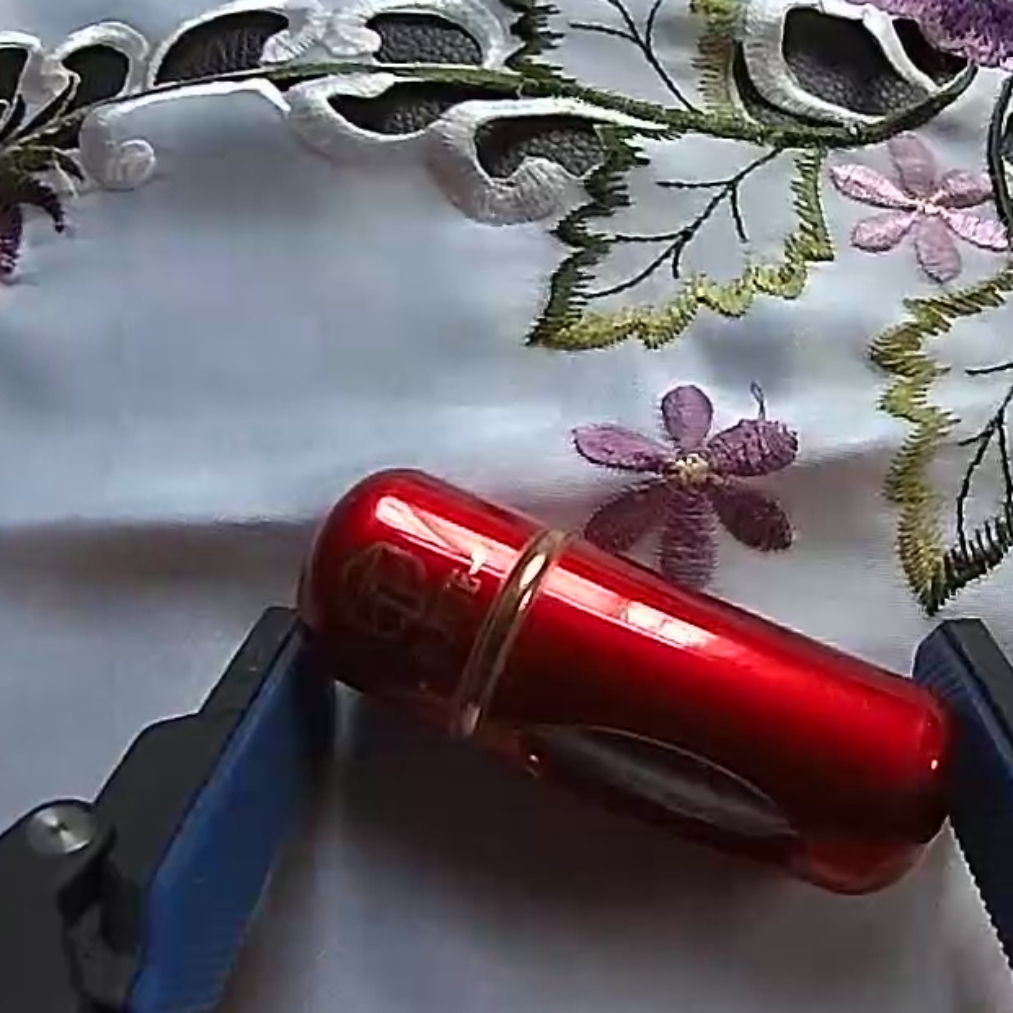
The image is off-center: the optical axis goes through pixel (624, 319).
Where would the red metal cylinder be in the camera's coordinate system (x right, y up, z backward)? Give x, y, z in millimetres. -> (9, -36, -96)
